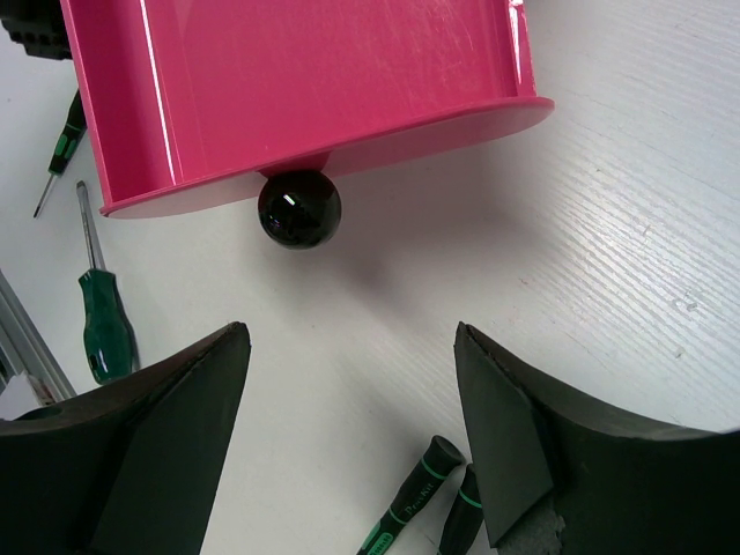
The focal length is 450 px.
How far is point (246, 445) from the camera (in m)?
0.303
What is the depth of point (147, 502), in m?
0.082
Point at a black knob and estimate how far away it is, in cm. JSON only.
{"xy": [298, 205], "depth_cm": 15.4}
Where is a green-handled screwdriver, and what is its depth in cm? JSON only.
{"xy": [109, 340], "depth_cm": 34.2}
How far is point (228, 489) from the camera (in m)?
0.305
